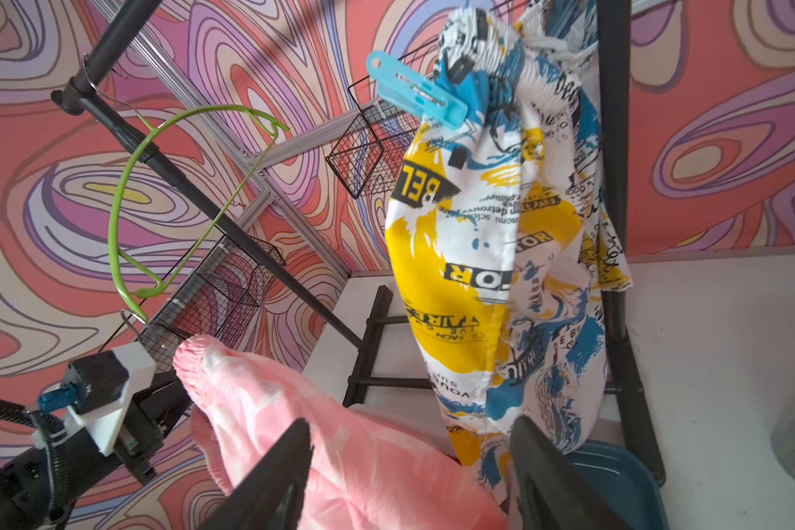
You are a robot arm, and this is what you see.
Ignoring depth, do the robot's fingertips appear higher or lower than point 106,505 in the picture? Higher.
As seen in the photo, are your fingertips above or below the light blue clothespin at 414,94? Below.
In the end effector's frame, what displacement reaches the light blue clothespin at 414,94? Right by 1 mm, then up by 93 mm, then forward by 104 mm.
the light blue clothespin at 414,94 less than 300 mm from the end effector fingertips Yes.
